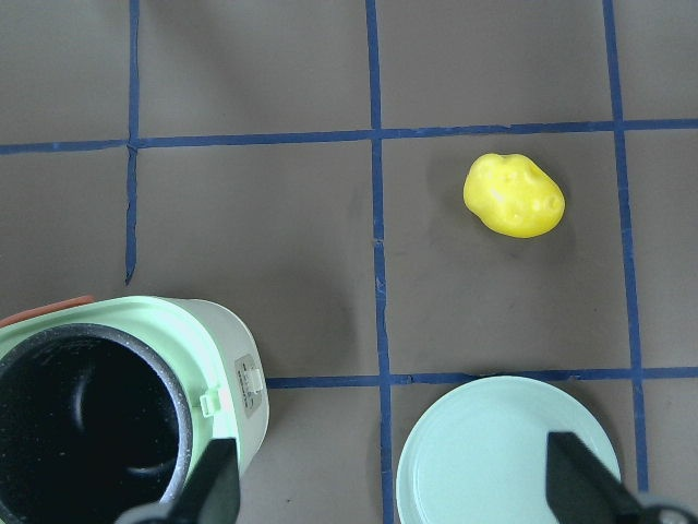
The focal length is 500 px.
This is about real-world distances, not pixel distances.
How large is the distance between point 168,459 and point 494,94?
1.488ft

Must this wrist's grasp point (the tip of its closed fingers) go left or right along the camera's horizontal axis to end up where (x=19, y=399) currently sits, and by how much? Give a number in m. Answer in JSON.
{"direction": "left", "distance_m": 0.242}

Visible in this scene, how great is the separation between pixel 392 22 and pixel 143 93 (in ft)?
0.861

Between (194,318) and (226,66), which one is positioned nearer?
(194,318)

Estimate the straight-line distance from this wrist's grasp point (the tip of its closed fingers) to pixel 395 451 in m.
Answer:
0.343

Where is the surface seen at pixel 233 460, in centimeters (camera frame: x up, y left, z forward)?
(-5.6, 3.4, 14.0)

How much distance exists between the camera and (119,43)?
516 mm

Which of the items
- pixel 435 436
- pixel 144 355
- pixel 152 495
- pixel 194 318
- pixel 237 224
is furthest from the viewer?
pixel 237 224

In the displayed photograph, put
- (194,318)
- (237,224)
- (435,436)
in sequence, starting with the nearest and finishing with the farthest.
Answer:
1. (194,318)
2. (435,436)
3. (237,224)

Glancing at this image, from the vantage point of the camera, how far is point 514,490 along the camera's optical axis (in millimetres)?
468

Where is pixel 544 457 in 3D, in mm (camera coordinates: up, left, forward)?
(-190, -180, 480)

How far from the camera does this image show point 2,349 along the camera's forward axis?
1.032 feet

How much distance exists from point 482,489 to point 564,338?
161 mm

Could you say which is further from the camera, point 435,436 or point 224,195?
point 224,195

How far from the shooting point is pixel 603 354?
48.1 centimetres

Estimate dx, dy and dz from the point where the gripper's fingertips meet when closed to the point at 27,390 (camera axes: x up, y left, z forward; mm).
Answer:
(-32, 240, 190)

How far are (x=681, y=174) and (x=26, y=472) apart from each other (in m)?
0.614

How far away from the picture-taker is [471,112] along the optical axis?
0.502 metres

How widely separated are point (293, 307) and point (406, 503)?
0.684 ft

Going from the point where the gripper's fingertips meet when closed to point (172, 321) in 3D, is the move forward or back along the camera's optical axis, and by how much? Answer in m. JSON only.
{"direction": "forward", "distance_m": 0.162}

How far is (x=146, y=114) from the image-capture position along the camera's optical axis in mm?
509

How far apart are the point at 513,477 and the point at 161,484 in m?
0.310

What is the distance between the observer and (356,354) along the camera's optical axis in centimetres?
48.7

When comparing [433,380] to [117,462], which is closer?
[117,462]

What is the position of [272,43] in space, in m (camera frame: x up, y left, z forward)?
(0.219, 0.085, 0.512)

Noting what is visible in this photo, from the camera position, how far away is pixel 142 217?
50.1 centimetres

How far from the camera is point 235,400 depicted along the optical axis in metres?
0.335
